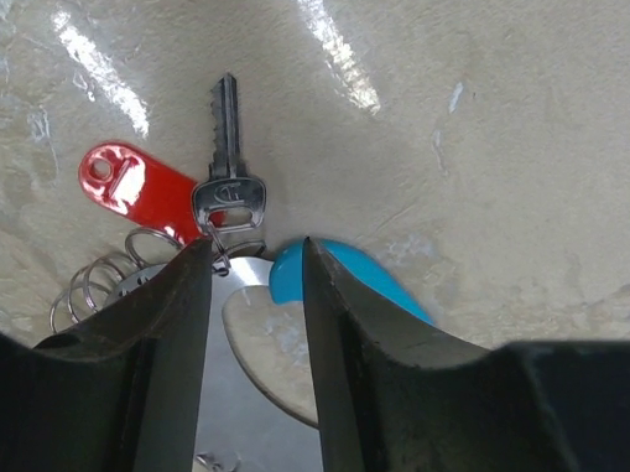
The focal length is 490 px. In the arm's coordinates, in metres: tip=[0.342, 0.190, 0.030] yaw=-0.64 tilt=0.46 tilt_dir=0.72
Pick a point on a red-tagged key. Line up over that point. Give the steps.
Red-tagged key: pixel (121, 179)
Going straight down, the gripper lands at: (250, 221)
Gap right in the image ~ -0.041 m
Gap up in the image ~ 0.017 m
Image right, in the arm's axes = (cos(yaw), sin(yaw)) = (cos(-0.64), sin(-0.64)) = (0.802, -0.597)
Image up, in the arm's axes = (-sin(yaw), cos(yaw)) = (0.597, 0.802)
Move = gap right * image right + gap up * image up = -0.041 * (0.802, -0.597) + 0.017 * (0.597, 0.802) = (-0.023, 0.038) m
Target = tip + move = (0.342, 0.190) + (-0.023, 0.038) = (0.319, 0.228) m
Distance to move = sqrt((-0.023)**2 + 0.038**2) = 0.044 m
Lined up already (within 0.02 m)? 0.044 >= 0.02, so no
